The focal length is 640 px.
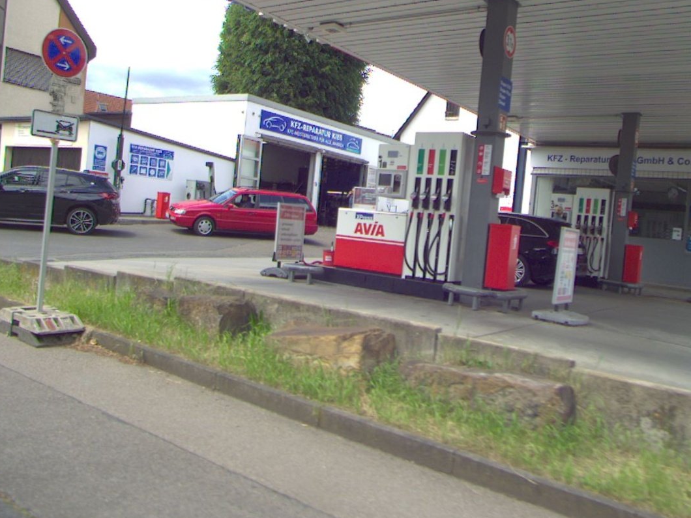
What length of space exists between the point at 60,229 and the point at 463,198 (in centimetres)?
1236

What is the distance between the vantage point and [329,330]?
5097 mm

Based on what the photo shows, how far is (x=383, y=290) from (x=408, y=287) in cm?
42

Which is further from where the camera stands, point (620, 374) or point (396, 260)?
point (396, 260)

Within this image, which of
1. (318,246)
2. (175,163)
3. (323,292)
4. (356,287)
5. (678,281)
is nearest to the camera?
(323,292)

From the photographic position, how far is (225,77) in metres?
39.6

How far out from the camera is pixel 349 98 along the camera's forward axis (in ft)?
128

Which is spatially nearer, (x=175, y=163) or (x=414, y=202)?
(x=414, y=202)

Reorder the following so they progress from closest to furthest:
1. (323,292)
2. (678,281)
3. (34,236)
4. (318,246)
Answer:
(323,292), (34,236), (678,281), (318,246)

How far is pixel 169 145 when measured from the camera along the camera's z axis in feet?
71.9

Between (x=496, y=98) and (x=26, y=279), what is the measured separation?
6.22m

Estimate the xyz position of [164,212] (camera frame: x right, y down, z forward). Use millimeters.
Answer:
(-5812, -1467, 21002)

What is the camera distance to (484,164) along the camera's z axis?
835cm

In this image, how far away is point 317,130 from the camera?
2757 centimetres

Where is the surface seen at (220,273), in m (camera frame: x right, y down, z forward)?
(-2.00, 0.21, 10.47)

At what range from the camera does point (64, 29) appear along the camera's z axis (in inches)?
224

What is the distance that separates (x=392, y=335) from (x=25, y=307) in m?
3.62

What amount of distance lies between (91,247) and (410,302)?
8583mm

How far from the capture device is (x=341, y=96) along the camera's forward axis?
38530mm

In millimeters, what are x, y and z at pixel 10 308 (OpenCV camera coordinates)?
(-3422, 483, 6762)

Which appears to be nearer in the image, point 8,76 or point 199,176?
point 199,176

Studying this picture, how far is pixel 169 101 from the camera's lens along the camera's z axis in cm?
2718

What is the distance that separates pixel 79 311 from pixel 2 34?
26.7m
